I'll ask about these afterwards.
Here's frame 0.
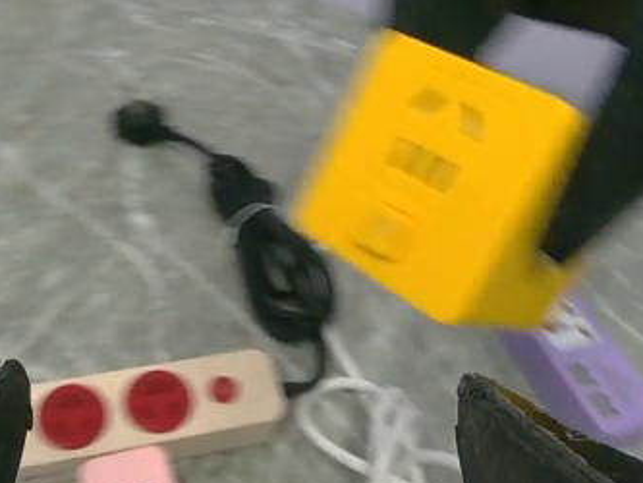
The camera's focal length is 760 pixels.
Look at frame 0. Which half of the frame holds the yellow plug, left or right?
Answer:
Right
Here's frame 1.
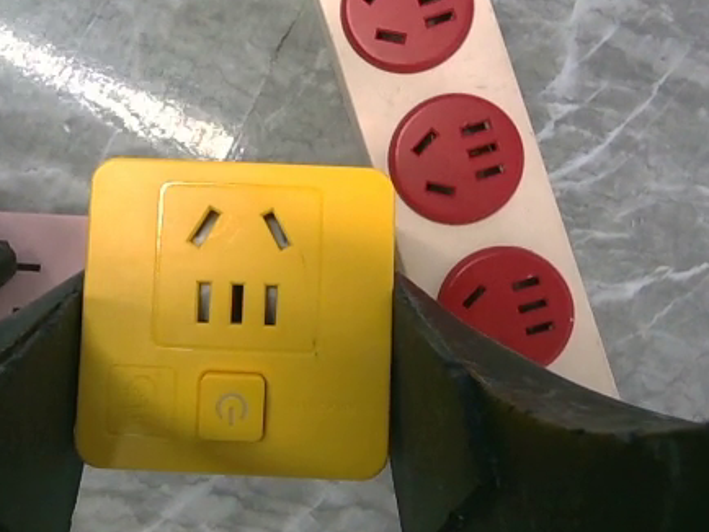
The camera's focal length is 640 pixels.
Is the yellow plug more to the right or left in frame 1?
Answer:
Left
